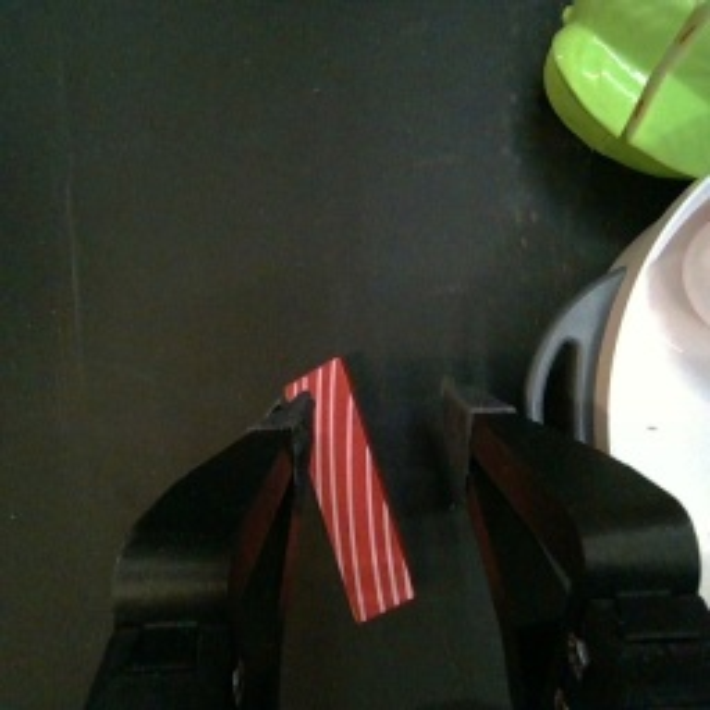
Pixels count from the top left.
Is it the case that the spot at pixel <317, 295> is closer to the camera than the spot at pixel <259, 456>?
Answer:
No
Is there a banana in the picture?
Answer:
No, there is no banana in view.
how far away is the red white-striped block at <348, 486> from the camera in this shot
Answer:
From the viewpoint of this photo, the red white-striped block at <348, 486> is 17.2 cm away.
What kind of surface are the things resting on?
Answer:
They are resting on a dark, nearly black flat surface with a few faint scratches.
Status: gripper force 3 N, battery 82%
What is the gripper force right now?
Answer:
3 N
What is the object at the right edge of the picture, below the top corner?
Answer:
A white pot or bowl with a grey handle
